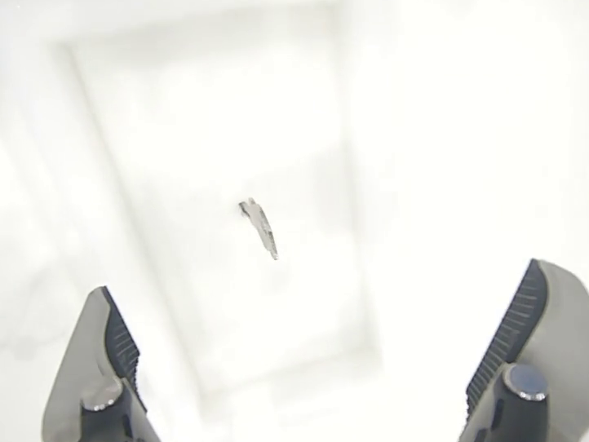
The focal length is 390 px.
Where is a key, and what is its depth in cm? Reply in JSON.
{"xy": [259, 228], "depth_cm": 23.1}
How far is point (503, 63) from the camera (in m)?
0.233
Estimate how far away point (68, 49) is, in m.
0.183
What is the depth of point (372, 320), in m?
0.288
